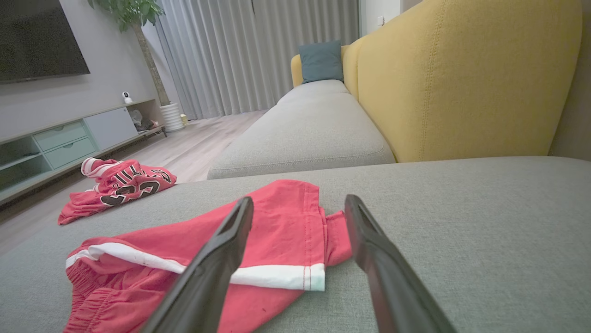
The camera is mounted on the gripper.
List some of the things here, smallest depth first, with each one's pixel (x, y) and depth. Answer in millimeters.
red jersey: [119, 182], 472 mm
teal pillow: [319, 61], 2495 mm
gray curtain: [224, 57], 3462 mm

